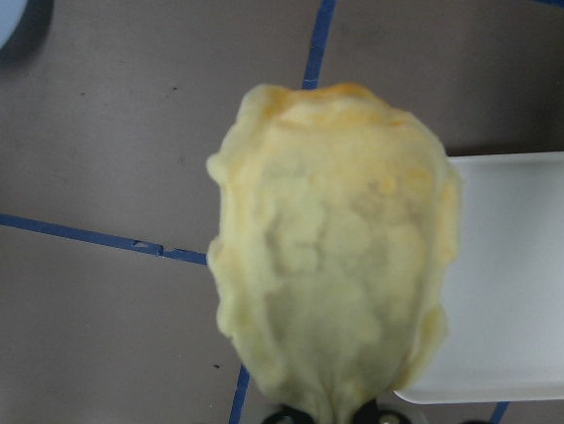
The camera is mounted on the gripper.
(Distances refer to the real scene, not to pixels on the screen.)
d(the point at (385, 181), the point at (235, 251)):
44 millimetres
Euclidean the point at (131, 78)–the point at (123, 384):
269 millimetres
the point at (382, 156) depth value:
121 millimetres
